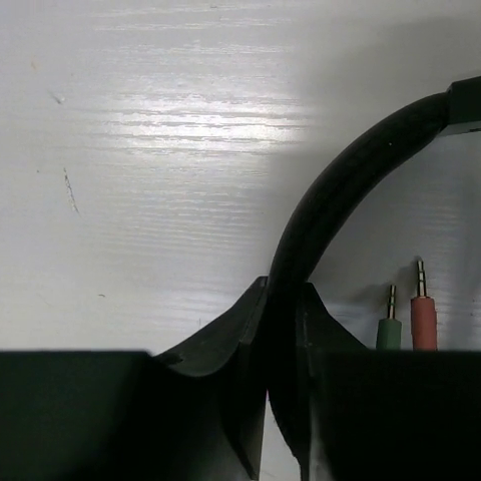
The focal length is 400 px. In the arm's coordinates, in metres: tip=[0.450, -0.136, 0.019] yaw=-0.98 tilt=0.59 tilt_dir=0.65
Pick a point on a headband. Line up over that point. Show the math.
Headband: at (325, 205)
Going straight down, the gripper lands at: (283, 288)
Error right in the picture ≈ 0.015 m
Error up in the picture ≈ 0.038 m
Picture right, in the arm's axes = (cos(yaw), sin(yaw)) = (cos(-0.98), sin(-0.98)) = (0.557, -0.830)
Picture up, in the arm's axes = (-sin(yaw), cos(yaw)) = (0.830, 0.557)
Move = error right × picture right + error up × picture up = 0.015 × (0.557, -0.830) + 0.038 × (0.830, 0.557) = (0.040, 0.009) m
New position = tip + move = (0.450, -0.136) + (0.040, 0.009) = (0.490, -0.127) m
Distance to move = √(0.040² + 0.009²) = 0.041 m
Lined up before the move (within 0.02 m)? 0.041 ≥ 0.02, so no
